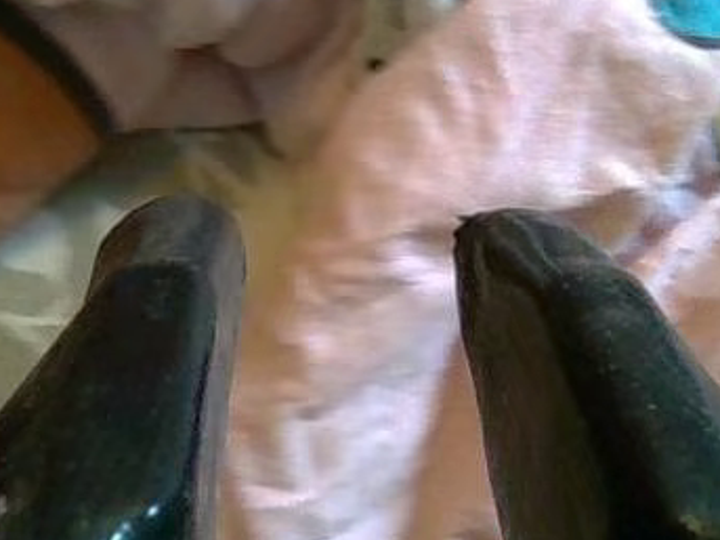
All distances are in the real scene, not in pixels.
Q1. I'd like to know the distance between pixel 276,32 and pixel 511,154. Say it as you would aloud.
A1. eight centimetres

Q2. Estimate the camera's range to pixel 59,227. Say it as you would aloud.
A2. twenty-eight centimetres

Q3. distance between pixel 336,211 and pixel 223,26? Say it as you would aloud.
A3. seven centimetres

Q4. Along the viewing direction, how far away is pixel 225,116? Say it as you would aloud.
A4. twenty-eight centimetres

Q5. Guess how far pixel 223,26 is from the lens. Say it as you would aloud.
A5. twenty-four centimetres

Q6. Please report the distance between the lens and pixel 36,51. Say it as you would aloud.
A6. twenty-four centimetres

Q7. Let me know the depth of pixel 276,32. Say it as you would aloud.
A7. twenty-five centimetres

